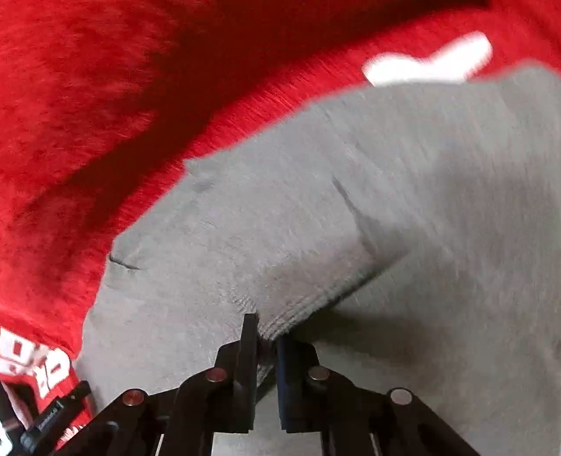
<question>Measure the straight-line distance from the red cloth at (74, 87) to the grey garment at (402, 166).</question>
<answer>Roughly 24.1cm in a straight line.</answer>
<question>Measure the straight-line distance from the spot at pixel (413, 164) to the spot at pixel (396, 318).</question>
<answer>Roughly 8.5cm in a straight line.</answer>
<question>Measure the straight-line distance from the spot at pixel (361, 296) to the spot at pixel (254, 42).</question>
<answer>Roughly 21.0cm in a straight line.</answer>
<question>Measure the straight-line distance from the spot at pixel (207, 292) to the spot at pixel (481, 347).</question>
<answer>Roughly 17.0cm in a straight line.</answer>
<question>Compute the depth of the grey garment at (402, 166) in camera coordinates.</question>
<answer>14.1cm or so.</answer>
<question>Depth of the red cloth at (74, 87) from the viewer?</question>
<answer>14.4cm, roughly.</answer>
